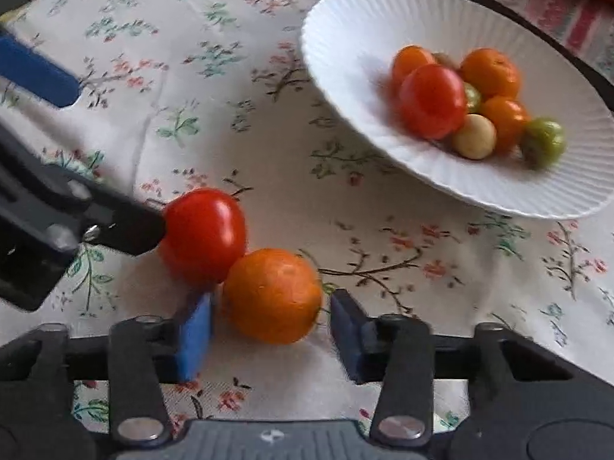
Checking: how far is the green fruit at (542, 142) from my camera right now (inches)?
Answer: 8.2 inches.
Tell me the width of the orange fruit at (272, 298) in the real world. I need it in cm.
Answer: 3.1 centimetres.
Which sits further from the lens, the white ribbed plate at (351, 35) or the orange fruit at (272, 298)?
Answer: The white ribbed plate.
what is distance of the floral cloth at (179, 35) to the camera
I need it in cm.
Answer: 29.6 centimetres.
